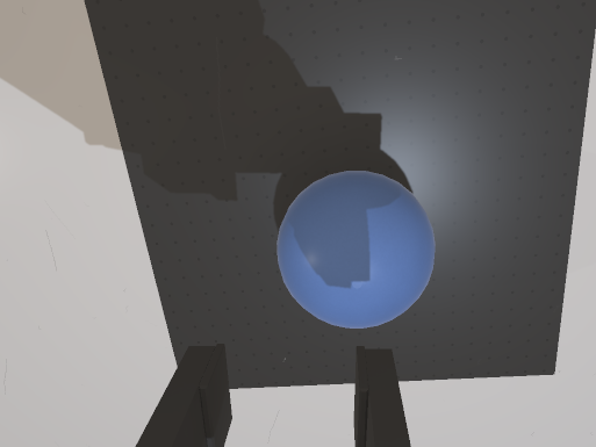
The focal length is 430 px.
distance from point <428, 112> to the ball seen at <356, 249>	3.3 inches.
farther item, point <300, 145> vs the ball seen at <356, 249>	Point <300, 145>.
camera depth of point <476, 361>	9.1 inches.
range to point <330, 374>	9.6 inches.
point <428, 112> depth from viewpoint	7.6 inches.
